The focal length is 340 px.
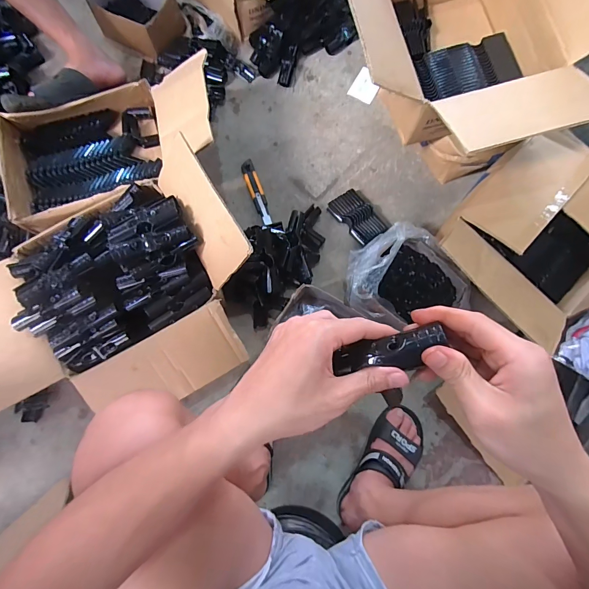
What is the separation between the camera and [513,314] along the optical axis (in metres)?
0.57

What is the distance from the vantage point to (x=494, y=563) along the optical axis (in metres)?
0.35

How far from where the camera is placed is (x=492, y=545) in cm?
35.1

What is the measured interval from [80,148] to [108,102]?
0.419 feet

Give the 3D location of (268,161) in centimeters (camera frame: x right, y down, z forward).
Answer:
(-6.6, -33.5, 84.6)

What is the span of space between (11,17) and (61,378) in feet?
3.28

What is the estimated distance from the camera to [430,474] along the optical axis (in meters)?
0.70

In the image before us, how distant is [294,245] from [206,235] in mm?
185

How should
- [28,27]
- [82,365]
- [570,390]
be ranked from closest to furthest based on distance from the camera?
1. [82,365]
2. [570,390]
3. [28,27]

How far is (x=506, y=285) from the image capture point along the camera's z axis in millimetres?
605

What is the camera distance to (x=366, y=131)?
2.825 ft

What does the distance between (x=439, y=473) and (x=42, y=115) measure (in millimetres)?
1171

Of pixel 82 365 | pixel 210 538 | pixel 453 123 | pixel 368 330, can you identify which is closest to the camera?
pixel 368 330

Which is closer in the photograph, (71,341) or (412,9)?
(71,341)

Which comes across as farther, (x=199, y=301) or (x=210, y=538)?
(x=199, y=301)

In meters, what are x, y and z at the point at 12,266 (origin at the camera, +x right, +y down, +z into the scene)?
(-0.519, -0.052, 0.618)

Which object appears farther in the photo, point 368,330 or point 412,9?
point 412,9

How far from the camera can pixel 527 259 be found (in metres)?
0.73

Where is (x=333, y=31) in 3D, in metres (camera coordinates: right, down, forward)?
(0.103, -0.685, 0.876)

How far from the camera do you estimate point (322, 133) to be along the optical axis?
863mm

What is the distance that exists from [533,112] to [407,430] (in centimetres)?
62.4

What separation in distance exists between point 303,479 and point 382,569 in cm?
28.3

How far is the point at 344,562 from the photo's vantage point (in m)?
0.48
